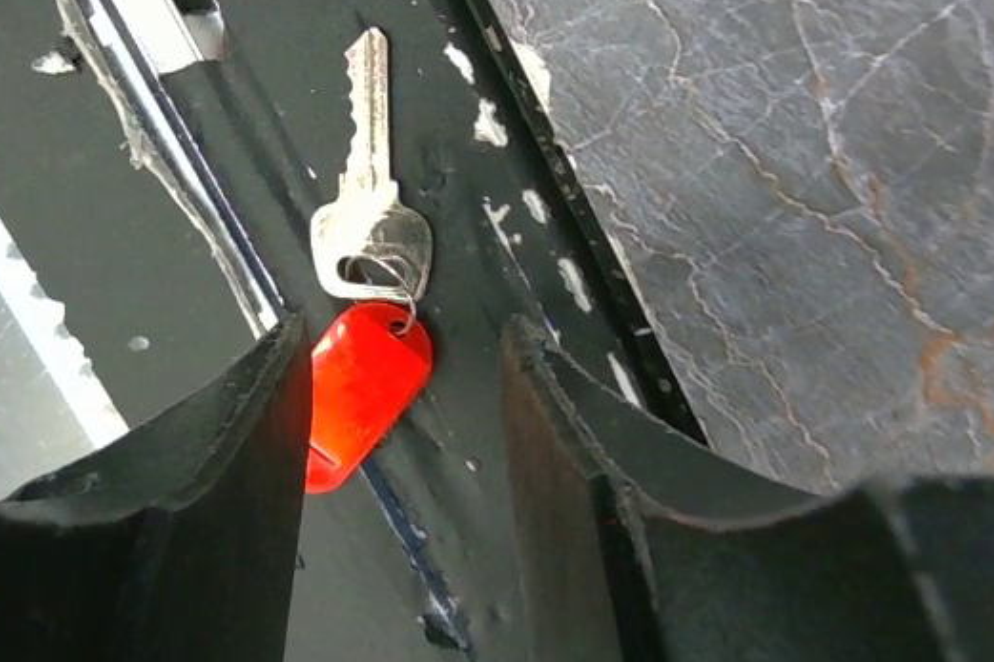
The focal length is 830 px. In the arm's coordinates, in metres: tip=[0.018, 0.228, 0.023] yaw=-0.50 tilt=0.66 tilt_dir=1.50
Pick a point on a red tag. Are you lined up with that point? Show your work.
Red tag: at (369, 359)
Where the gripper would land if lowered straight down: (426, 303)
Offset right in the image ≈ -0.010 m
Offset up in the image ≈ -0.011 m
Image right, in the arm's axes = (cos(yaw), sin(yaw)) = (cos(-0.50), sin(-0.50)) = (0.878, -0.479)
Image up, in the arm's axes = (-sin(yaw), cos(yaw)) = (0.479, 0.878)
Move = offset right × image right + offset up × image up = -0.010 × (0.878, -0.479) + (-0.011) × (0.479, 0.878) = (-0.014, -0.005) m
New position = tip + move = (0.018, 0.228) + (-0.014, -0.005) = (0.004, 0.223) m
Length of the move = √((-0.014)² + (-0.005)²) = 0.015 m
Lined up (within 0.02 m)? 0.015 < 0.02, so yes
